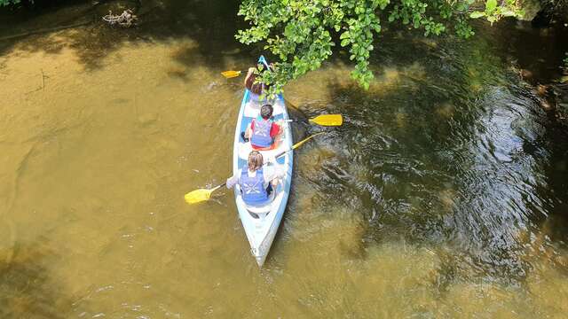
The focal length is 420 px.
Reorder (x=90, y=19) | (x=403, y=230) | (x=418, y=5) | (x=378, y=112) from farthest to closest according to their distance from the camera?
(x=90, y=19), (x=378, y=112), (x=403, y=230), (x=418, y=5)

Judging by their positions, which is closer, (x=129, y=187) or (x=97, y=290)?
(x=97, y=290)

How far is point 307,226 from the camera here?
608cm

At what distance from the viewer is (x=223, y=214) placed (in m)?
6.14

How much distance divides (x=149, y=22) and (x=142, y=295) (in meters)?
7.61

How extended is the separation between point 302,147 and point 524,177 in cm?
377

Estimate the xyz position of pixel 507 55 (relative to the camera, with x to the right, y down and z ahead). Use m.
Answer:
(5.48, -2.56, 10.21)

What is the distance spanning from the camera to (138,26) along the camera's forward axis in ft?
33.9

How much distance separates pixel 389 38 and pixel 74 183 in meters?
8.06

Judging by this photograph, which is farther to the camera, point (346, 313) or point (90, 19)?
point (90, 19)

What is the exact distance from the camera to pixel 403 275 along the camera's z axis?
5.54 meters

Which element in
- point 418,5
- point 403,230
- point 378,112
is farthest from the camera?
point 378,112

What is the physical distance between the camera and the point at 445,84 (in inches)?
358

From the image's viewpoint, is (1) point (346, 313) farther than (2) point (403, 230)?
No

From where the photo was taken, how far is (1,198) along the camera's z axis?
20.3 ft

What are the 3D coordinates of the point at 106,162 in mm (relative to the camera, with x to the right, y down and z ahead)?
(-2914, 51, 6816)

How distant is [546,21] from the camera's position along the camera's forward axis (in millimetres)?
11211

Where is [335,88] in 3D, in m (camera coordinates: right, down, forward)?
(1.09, -1.53, 8.91)

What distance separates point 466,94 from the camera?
8.84m

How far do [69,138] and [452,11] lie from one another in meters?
6.31

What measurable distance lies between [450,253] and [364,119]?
10.4ft

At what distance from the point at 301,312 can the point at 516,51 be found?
8910mm

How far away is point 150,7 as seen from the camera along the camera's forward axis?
1116cm
